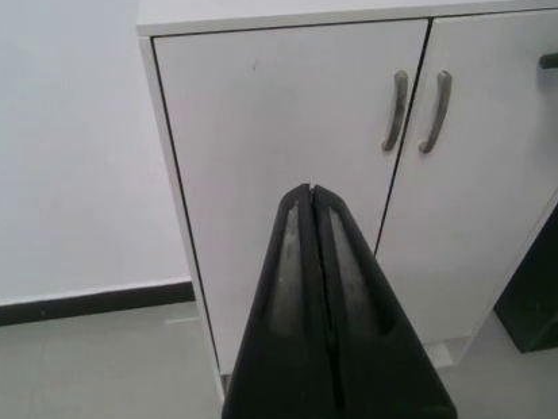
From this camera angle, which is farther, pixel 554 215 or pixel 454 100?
pixel 554 215

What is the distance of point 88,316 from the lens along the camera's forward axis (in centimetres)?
98.8

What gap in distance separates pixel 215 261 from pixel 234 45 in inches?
10.52

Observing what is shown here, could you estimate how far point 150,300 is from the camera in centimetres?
99.3

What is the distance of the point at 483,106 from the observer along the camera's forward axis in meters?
0.465

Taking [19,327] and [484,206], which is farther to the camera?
[19,327]

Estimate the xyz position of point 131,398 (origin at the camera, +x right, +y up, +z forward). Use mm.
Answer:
(-291, -372, 871)

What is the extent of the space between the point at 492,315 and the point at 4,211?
40.06 inches

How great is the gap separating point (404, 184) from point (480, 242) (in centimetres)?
19.3

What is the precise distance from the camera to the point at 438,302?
2.389ft

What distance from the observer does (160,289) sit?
3.204 feet

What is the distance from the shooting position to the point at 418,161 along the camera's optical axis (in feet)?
1.643

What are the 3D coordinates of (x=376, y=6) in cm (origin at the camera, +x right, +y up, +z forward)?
(8.1, 16.9, 37.5)

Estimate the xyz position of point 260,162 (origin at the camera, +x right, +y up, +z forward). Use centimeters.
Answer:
(-2.0, 4.8, 45.5)

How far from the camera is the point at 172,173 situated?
434mm

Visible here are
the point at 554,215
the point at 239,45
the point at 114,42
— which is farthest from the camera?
the point at 554,215

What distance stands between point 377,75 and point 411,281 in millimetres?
362

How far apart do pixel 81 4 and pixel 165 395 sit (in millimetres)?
700

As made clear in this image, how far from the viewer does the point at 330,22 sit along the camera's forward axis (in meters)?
0.372

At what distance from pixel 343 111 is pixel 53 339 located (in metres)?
0.839

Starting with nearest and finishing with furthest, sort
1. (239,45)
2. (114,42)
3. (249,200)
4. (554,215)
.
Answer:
(239,45) → (249,200) → (114,42) → (554,215)

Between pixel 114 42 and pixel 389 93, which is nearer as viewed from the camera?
pixel 389 93

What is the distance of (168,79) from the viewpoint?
0.373 m
